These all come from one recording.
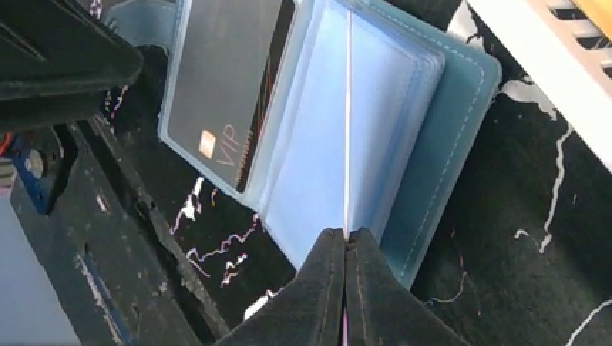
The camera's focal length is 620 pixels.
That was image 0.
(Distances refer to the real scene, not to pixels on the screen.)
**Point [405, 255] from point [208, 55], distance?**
Best guess: 11.8 cm.

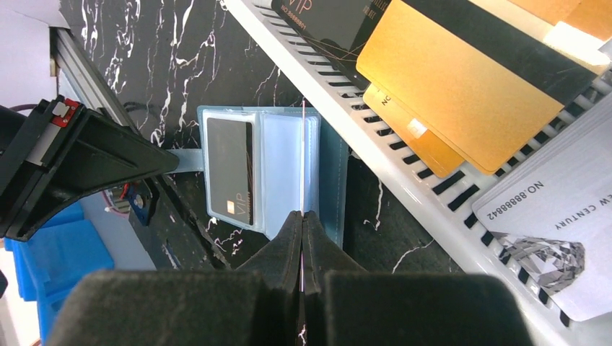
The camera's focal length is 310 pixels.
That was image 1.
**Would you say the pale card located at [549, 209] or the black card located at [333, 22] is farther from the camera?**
Looks like the black card.

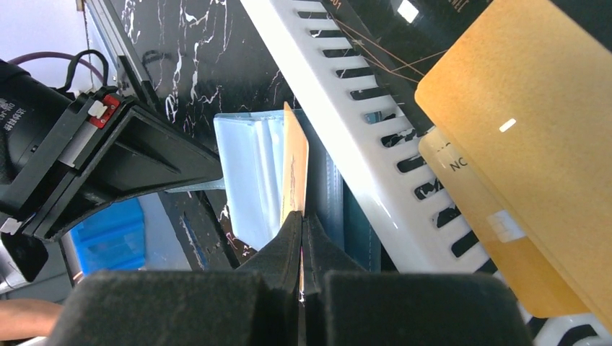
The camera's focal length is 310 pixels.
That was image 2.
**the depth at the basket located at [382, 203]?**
It's 8.9 cm away.

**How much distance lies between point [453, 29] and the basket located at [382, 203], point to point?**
5.3 cm

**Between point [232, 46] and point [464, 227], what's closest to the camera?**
Should be point [464, 227].

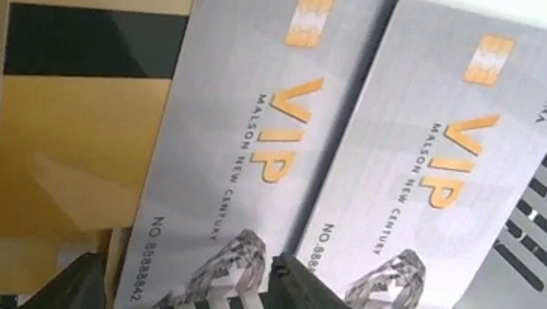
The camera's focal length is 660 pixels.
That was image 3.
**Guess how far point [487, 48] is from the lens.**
I'd estimate 14.5 cm.

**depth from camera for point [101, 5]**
That's 11.1 cm.

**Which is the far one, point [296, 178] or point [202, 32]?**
Point [296, 178] is further away.

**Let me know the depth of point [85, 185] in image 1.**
Roughly 23.4 cm.

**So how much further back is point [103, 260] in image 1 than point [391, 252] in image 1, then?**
Just about 36.9 cm.

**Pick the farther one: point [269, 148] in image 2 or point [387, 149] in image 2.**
Point [269, 148] in image 2 is further.

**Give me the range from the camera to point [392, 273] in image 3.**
About 17.3 cm.

